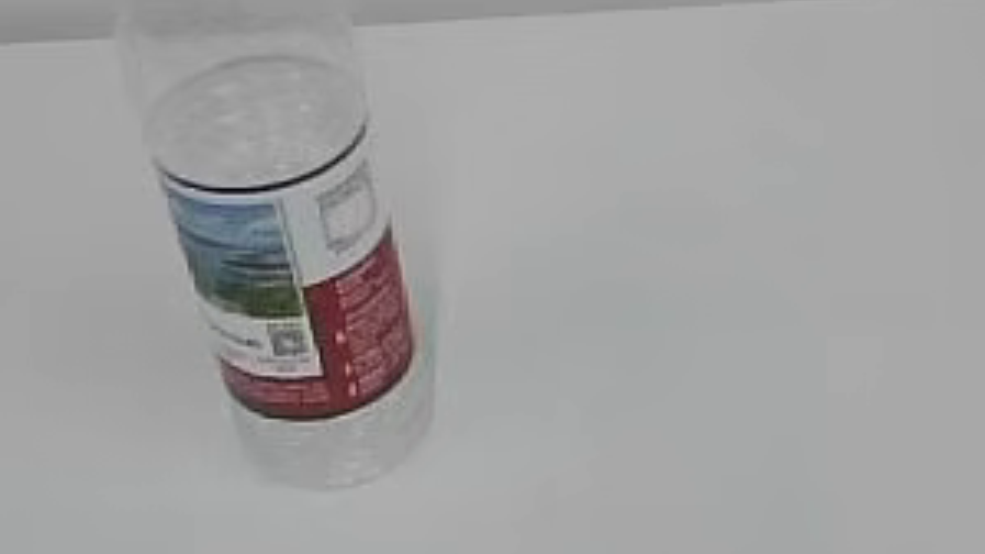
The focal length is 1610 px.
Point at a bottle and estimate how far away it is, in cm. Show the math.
Location: (238, 51)
Endpoints: (148, 151), (364, 89)
Size in the image = sqrt((364 - 148)^2 + (151 - 89)^2) = 225 px
True size: about 5.9 cm
Distance = focal length * true size / size in the image = 1610 * 5.9 / 225 = 42.2 cm
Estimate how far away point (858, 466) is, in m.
0.51
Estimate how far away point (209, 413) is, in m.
0.53
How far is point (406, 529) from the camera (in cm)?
49.5
